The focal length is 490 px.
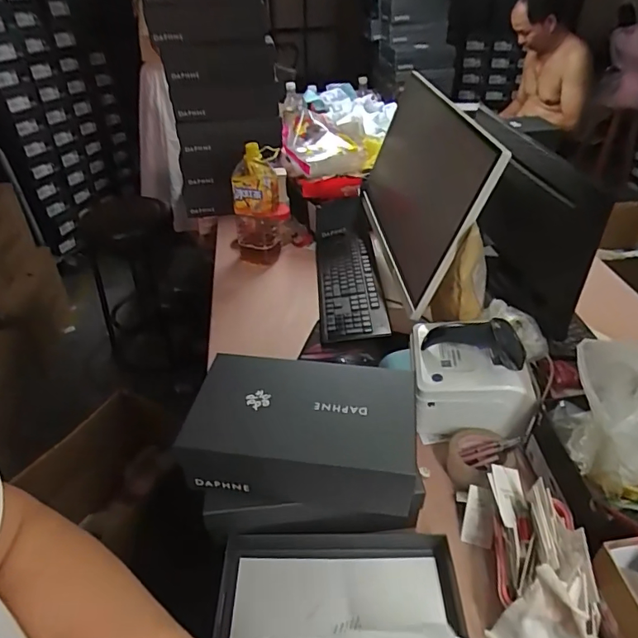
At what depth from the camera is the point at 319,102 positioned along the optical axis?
1942 millimetres

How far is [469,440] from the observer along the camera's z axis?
31.90 inches

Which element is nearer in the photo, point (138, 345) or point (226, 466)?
point (226, 466)

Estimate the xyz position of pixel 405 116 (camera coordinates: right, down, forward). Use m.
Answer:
(0.223, -0.524, 1.273)

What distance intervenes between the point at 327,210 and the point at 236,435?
2.786ft

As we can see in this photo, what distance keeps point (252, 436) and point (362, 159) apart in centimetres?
104.2

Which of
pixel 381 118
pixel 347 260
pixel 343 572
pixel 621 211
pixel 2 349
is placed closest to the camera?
pixel 343 572

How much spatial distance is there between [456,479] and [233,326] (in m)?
0.681

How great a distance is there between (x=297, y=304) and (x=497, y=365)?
60.3cm

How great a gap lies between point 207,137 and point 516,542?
3.759 feet

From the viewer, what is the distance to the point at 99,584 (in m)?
0.362

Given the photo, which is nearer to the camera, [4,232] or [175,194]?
[4,232]

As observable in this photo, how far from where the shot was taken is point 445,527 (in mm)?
725

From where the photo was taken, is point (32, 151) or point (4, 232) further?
point (32, 151)

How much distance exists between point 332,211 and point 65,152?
1.385 meters

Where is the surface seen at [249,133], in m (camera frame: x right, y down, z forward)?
(-0.185, -0.490, 1.302)

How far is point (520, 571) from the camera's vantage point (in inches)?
23.85

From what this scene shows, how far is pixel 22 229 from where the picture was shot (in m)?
1.992

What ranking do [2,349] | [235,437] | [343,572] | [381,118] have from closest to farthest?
1. [235,437]
2. [343,572]
3. [2,349]
4. [381,118]

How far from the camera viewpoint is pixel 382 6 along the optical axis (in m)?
2.396

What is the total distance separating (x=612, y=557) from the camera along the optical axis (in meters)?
0.592

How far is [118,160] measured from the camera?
229.2 centimetres

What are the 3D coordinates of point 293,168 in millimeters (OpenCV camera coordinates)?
(-73, -435, 1419)
